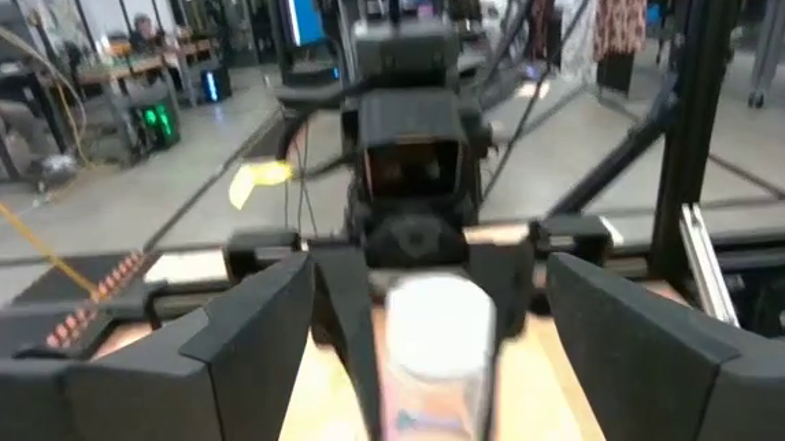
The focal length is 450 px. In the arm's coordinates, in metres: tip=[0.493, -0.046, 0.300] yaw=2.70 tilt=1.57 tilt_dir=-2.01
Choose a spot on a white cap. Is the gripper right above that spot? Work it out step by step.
White cap: at (440, 306)
Going straight down, the gripper lands at: (437, 389)
Error right in the image: about 0.003 m
Error up in the image: about 0.019 m
Image right, in the arm's axes = (cos(yaw), sin(yaw)) = (cos(2.70), sin(2.70)) = (-0.904, 0.427)
Image up, in the arm's axes = (-sin(yaw), cos(yaw)) = (-0.427, -0.904)
Move = error right * image right + error up * image up = 0.003 * (-0.904, 0.427) + 0.019 * (-0.427, -0.904) = (-0.011, -0.016) m
Target = tip + move = (0.493, -0.046) + (-0.011, -0.016) = (0.482, -0.062) m
Length of the move = sqrt((-0.011)^2 + (-0.016)^2) = 0.019 m
Lined up (within 0.02 m)? 0.019 < 0.02, so yes
